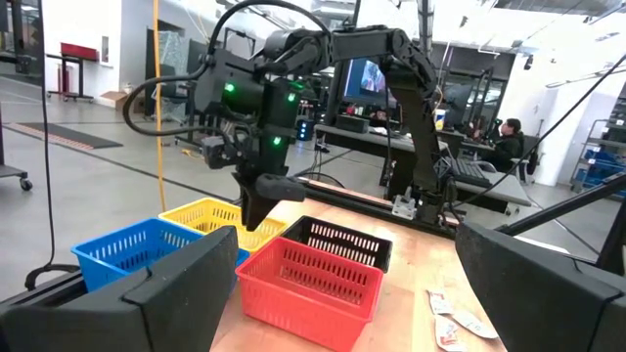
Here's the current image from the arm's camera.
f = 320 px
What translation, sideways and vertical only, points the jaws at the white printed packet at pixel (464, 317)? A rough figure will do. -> right 19 cm and down 27 cm
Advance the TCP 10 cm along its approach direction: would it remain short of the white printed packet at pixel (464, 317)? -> yes
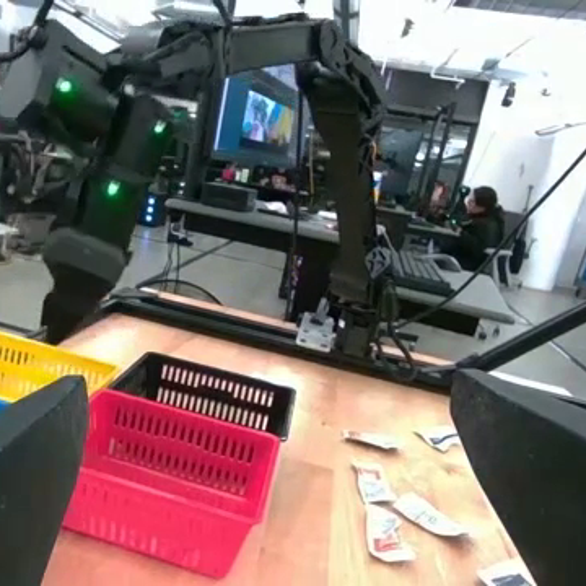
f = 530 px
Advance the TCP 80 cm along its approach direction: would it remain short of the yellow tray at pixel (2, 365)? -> no
